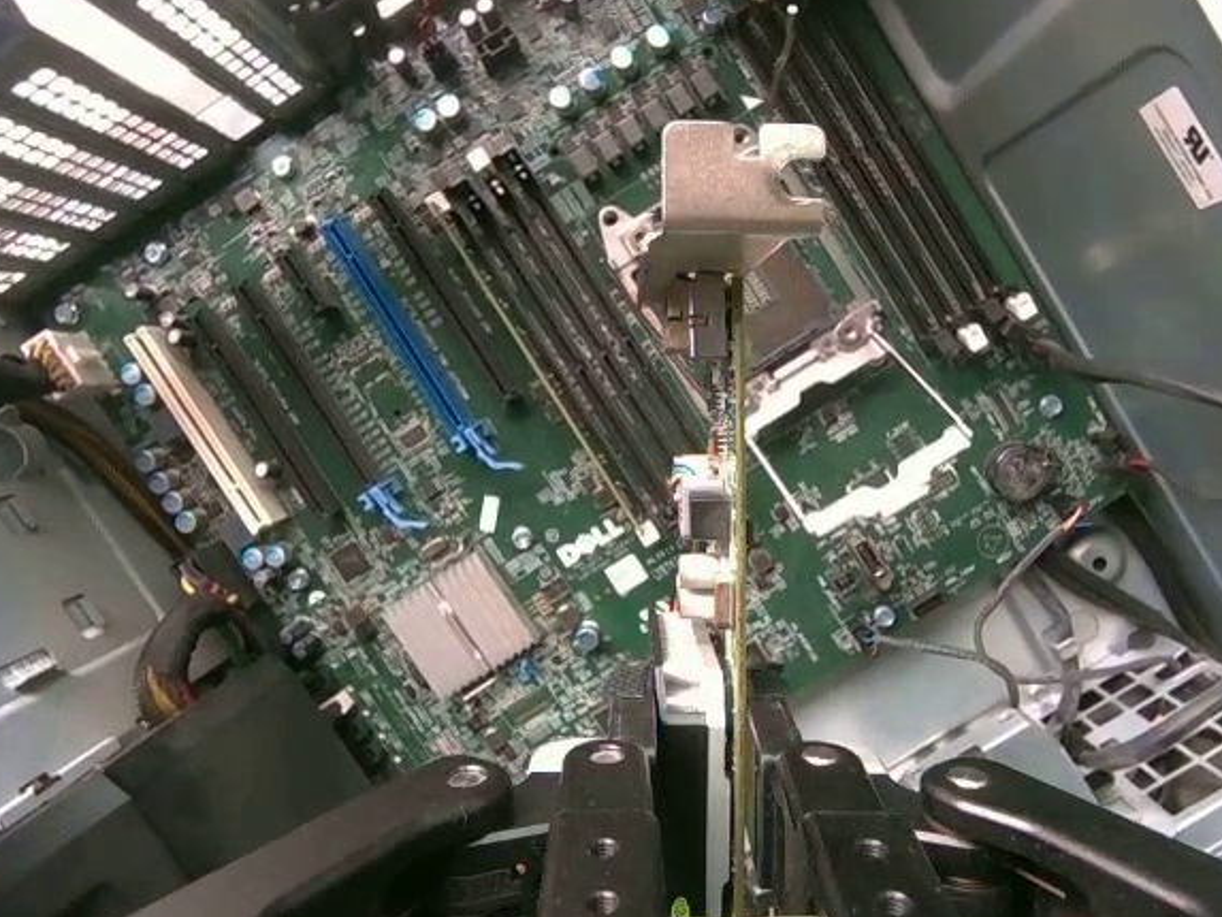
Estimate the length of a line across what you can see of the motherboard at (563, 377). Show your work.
Actual span ≈ 31.1 cm
Endpoints: (232, 554), (961, 166)
Span in the image = √((961 - 232)² + (554 - 166)²) = 826 px
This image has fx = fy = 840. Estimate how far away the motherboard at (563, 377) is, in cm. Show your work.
Depth = focal length × actual span / span in the image = 840 × 31.1 / 826 = 31.6 cm
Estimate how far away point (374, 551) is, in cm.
32.1
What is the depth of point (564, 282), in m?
0.31
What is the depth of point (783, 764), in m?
0.11
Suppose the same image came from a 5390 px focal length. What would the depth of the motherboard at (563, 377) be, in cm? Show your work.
Depth = focal length × actual span / span in the image = 5390 × 31.1 / 826 = 202.9 cm
